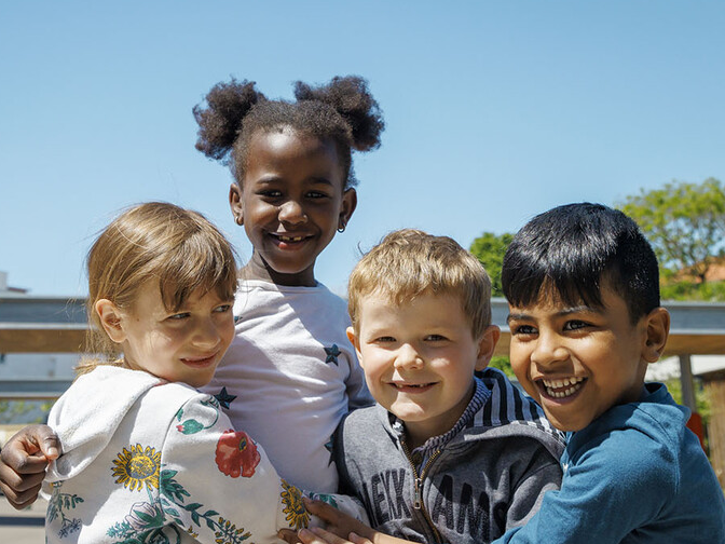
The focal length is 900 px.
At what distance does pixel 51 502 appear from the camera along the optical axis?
1939 millimetres

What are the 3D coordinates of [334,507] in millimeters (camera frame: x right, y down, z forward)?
(-60, 507, 1957)

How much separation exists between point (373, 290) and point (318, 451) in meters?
0.43

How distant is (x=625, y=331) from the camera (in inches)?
67.0

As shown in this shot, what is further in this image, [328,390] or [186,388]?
[328,390]

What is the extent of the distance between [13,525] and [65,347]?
360cm

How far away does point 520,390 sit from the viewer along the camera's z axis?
2.10 metres

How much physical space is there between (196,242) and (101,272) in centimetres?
25

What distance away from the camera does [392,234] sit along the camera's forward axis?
6.93 ft

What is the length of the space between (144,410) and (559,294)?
859 millimetres

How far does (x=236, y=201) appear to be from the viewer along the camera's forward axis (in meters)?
2.80

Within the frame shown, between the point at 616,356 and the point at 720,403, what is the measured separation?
991 inches

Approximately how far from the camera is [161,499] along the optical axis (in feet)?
5.93

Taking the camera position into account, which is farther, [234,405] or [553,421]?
[234,405]

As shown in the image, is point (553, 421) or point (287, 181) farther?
point (287, 181)

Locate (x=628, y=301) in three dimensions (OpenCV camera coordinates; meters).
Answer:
(0.50, 0.06, 1.71)

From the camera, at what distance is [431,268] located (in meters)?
1.92

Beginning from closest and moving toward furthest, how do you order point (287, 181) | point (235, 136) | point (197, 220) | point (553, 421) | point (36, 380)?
point (553, 421) → point (197, 220) → point (287, 181) → point (235, 136) → point (36, 380)

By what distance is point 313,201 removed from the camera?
8.37 ft

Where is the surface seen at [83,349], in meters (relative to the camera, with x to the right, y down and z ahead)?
(-0.73, 0.20, 2.33)

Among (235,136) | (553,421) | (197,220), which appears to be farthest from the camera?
(235,136)

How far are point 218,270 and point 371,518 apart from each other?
65 centimetres

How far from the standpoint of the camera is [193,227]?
202 centimetres
